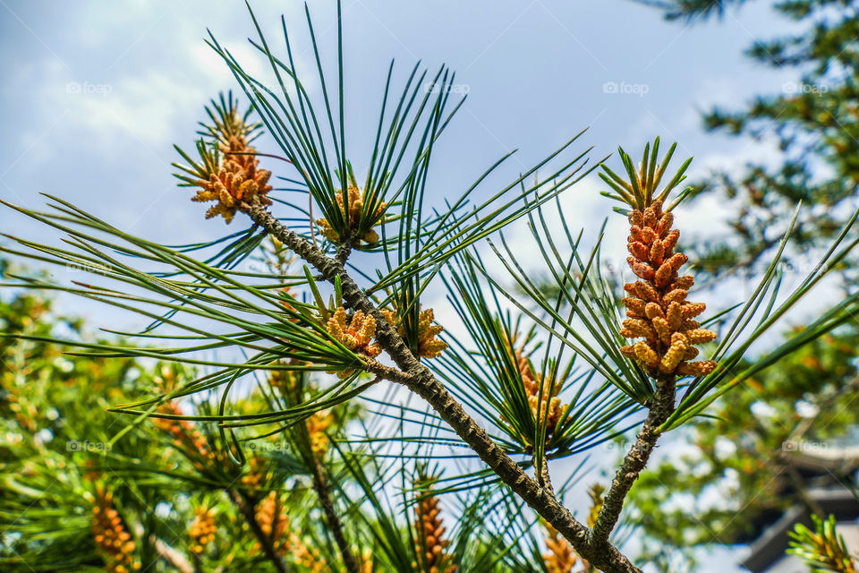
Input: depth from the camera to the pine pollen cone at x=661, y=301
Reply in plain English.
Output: I'd estimate 188 mm.
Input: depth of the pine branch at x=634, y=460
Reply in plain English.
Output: I'd estimate 176 mm.
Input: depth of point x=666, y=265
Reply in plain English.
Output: I'd estimate 185 mm.
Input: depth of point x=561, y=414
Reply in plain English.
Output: I'd estimate 235 mm.
